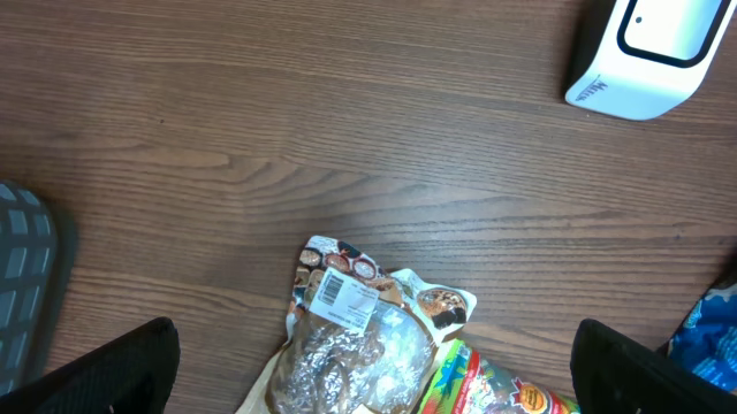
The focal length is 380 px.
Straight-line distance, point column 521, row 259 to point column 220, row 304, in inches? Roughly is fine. ~11 inches
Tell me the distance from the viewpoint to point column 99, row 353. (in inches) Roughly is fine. ~3 inches
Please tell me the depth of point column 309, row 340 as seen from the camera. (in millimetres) ~303 millimetres
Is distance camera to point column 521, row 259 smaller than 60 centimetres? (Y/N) Y
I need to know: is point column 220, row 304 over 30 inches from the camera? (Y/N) N
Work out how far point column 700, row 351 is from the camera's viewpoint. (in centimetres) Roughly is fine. ~33 centimetres
